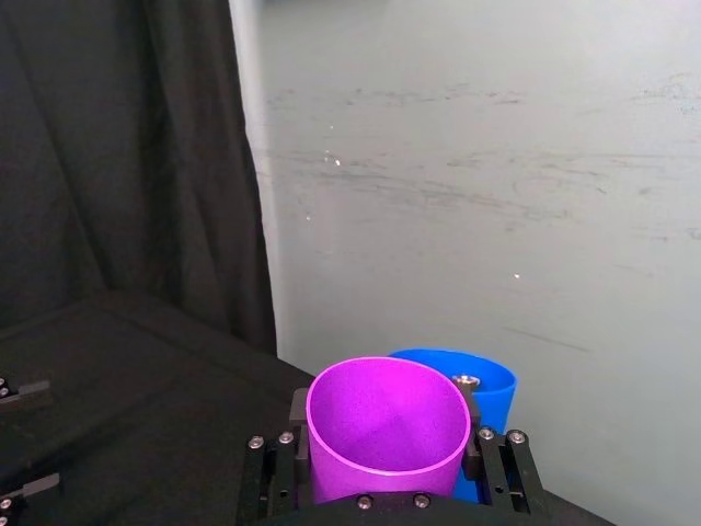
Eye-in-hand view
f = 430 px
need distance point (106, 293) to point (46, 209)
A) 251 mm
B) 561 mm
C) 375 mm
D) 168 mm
D
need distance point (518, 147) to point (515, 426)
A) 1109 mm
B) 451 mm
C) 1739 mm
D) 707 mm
B
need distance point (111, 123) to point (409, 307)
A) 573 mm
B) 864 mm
A
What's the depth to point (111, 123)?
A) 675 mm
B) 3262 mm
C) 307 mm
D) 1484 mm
A
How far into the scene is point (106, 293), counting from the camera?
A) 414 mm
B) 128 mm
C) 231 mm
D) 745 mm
D
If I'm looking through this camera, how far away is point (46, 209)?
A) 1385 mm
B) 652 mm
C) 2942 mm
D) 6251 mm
B
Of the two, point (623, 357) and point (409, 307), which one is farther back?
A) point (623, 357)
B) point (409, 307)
B
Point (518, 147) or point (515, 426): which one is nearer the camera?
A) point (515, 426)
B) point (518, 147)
B
